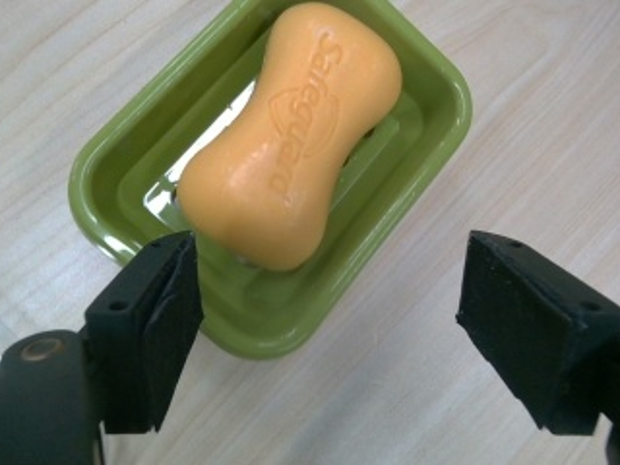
Input: Which sits closer to the camera, point (154, 309) or point (28, 186), in this frame?
Output: Point (154, 309)
Input: Which sits closer to the camera, point (388, 316) or the green soap dish at pixel (119, 169), in this frame?
Output: The green soap dish at pixel (119, 169)
Input: Which sits closer to the camera, point (247, 371) or the orange soap bar at pixel (295, 136), in this frame?
Output: The orange soap bar at pixel (295, 136)
Input: Which sits closer to the camera, point (514, 167) or point (190, 117), in this frame?
Output: Point (190, 117)
Input: Given 40 centimetres, is point (371, 446) nearer the camera than that? True or false?
Output: True
Input: What's the length of the vector from the green soap dish at pixel (119, 169) to the orange soap bar at pixel (295, 136)? Roughly is fine. Write numbers in words.
Output: Seven centimetres
Input: Judging from the image, how far is point (154, 309) from point (28, 186)? Roughly is fine. Write numbers in words.
Output: Eleven centimetres
Input: Point (371, 446) from point (190, 117), distance? Roughly is fine. Write numbers in words.
Output: Fifteen centimetres
